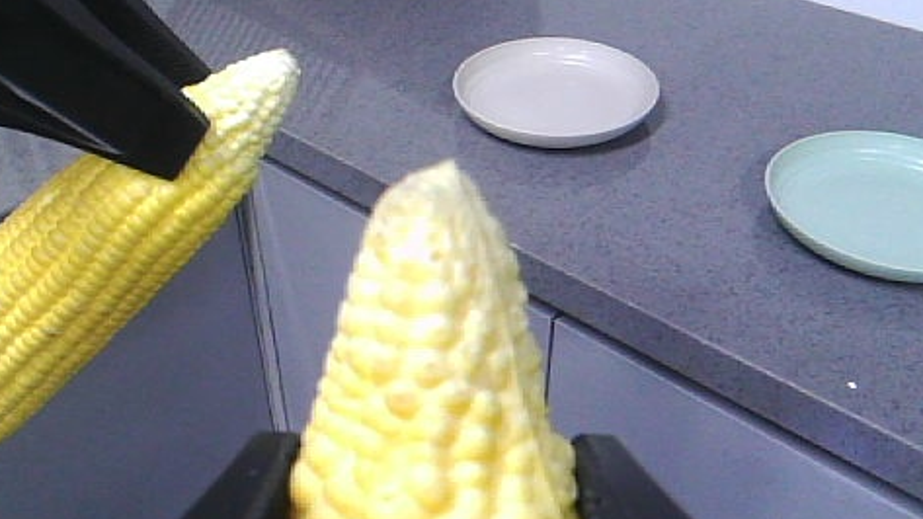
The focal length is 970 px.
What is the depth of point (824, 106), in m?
0.977
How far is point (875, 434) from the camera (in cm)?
65.5
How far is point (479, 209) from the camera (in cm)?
11.6
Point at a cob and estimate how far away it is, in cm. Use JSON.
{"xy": [94, 244], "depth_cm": 30.2}
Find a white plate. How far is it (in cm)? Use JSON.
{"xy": [537, 90], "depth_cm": 100.4}
